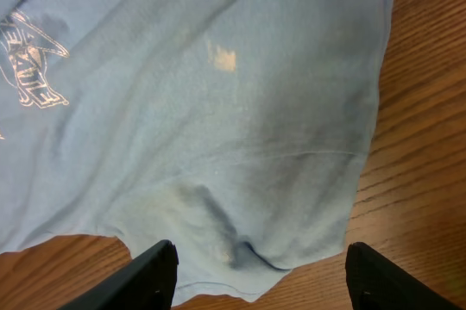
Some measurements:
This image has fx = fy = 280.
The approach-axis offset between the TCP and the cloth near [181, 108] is 109 millimeters.
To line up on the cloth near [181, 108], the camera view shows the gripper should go up.
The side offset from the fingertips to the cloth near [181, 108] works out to 53 millimeters left.
